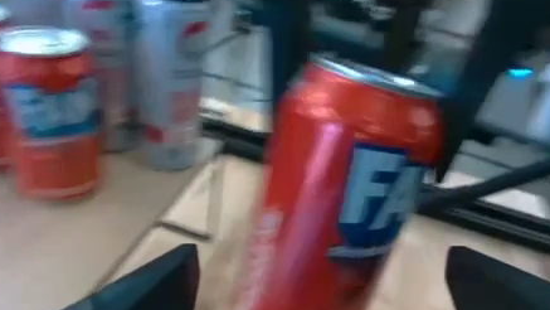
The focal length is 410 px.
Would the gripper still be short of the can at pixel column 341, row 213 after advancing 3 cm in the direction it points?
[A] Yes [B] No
A
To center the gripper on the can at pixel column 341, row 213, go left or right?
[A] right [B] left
A
